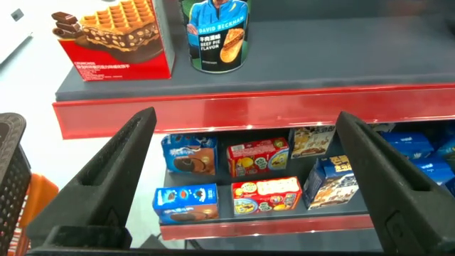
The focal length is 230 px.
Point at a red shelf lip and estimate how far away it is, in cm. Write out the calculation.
Pixel: (381, 103)
Endpoints: (253, 92), (255, 128)
Size in the image = √((255 - 253)² + (128 - 92)²) = 36 px
True size ≈ 4.0 cm
Distance = focal length × true size / size in the image = 230 × 4.0 / 36 = 25.6 cm
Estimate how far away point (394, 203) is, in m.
0.08
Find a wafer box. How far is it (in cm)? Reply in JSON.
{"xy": [112, 34], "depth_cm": 21.0}
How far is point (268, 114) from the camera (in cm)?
24.6
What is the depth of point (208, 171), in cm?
59.2
